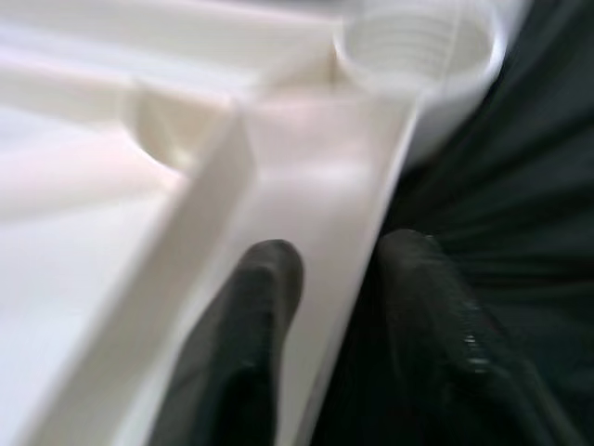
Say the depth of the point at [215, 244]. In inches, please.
5.4 inches.
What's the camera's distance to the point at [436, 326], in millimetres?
61 millimetres.
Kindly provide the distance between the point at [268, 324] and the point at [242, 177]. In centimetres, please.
9.3 centimetres.
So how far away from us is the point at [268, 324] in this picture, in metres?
0.063 metres.
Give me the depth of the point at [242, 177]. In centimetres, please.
14.8 centimetres.
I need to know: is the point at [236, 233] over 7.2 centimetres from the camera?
Yep.
